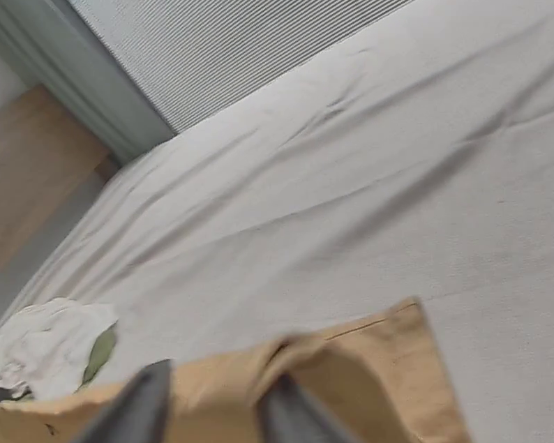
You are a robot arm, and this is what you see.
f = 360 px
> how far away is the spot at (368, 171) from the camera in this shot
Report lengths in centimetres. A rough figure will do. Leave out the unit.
38
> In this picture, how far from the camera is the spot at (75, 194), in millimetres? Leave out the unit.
1157
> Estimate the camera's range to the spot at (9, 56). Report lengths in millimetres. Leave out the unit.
1027
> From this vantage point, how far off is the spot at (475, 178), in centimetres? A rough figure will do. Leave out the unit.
28
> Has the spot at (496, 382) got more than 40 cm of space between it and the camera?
no
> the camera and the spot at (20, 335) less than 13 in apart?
no
